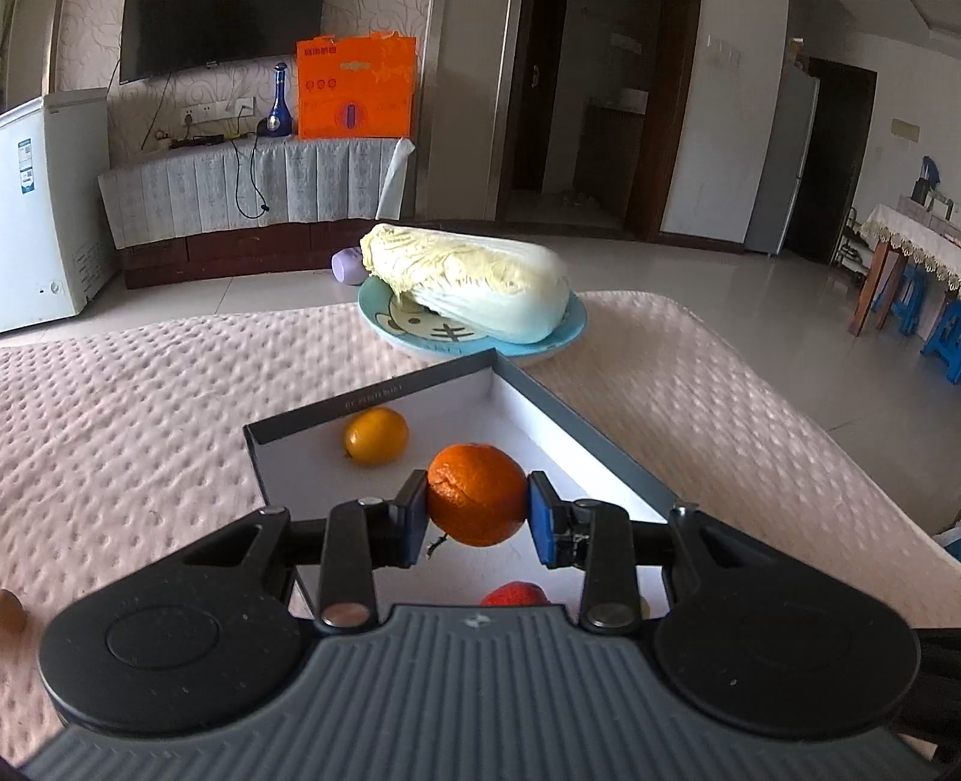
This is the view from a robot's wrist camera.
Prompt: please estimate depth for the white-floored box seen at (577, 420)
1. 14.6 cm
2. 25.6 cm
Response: 2

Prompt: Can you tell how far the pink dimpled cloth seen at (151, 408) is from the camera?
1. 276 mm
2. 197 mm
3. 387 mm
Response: 1

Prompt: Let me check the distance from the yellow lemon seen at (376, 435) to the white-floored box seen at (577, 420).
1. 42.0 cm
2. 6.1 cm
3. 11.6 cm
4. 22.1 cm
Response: 3

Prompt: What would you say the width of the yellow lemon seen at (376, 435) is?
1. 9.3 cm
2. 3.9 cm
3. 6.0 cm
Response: 2

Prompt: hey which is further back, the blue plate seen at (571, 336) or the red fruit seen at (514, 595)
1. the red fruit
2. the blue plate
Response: 2

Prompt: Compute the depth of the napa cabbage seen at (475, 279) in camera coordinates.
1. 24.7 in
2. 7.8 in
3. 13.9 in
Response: 3

